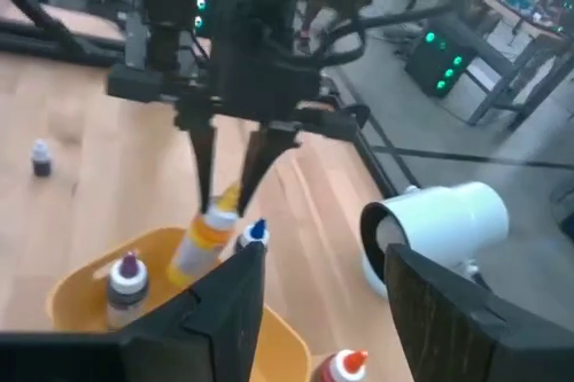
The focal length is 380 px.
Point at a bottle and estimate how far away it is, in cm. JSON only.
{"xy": [208, 234], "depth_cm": 30.3}
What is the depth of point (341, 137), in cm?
29.5
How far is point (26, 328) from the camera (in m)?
0.341
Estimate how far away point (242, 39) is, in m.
0.234
